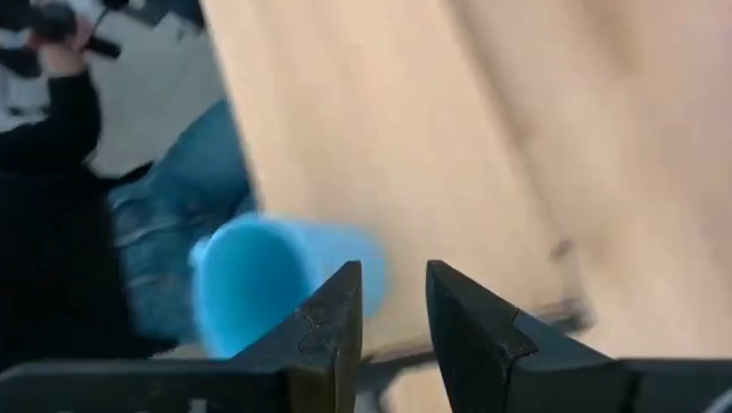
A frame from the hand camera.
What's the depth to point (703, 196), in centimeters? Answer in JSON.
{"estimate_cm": 31.5}

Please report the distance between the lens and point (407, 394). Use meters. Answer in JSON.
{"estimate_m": 0.306}

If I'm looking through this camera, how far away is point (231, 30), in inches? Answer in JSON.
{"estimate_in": 14.2}

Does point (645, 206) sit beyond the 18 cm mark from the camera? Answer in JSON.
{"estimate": true}

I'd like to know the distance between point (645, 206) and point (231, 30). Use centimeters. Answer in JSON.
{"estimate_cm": 39.5}

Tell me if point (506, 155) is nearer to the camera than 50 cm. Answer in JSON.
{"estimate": true}

